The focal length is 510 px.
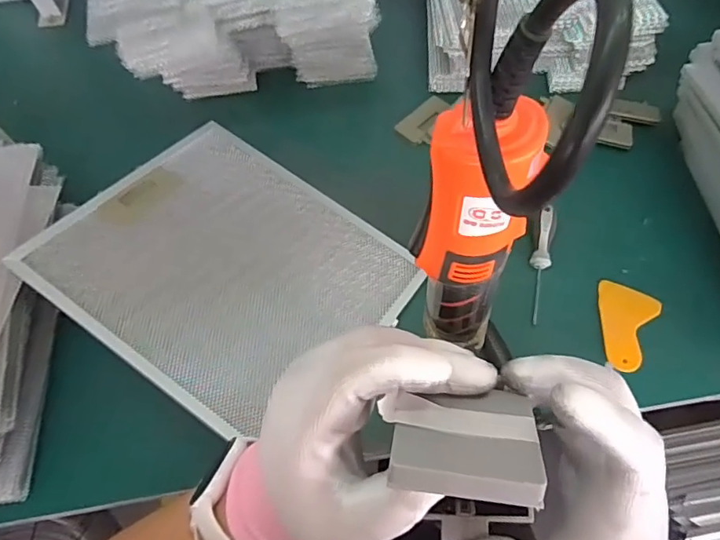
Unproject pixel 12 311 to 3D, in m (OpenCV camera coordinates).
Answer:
(-0.331, 0.040, 0.527)

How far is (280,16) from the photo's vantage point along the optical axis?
0.55 m

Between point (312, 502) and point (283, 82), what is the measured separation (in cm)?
65.0

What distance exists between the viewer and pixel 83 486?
55.9 cm

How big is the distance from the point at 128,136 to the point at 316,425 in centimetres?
68.5

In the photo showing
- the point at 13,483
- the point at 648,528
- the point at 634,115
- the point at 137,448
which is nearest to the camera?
the point at 648,528

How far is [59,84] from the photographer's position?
84.2 cm

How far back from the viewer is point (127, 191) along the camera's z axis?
58.9 cm

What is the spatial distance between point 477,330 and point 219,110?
57.9 cm

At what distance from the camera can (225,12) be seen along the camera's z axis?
0.57 meters

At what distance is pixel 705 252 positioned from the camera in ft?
1.89

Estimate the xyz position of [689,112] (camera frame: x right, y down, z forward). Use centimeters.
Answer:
(40.7, -19.4, 59.9)

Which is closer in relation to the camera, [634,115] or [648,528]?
[648,528]

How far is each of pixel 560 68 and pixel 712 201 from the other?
280mm

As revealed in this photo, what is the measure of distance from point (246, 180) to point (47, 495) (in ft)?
1.25

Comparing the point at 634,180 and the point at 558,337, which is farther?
the point at 634,180

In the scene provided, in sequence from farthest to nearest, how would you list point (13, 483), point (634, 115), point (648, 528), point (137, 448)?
point (634, 115) → point (137, 448) → point (13, 483) → point (648, 528)

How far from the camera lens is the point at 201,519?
277 millimetres

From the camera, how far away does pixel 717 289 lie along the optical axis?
0.55 m

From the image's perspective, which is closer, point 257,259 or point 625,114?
point 257,259

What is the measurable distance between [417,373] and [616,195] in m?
0.54

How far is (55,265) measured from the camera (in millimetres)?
539

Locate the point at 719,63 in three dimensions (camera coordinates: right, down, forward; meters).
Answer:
(0.365, -0.210, 0.490)
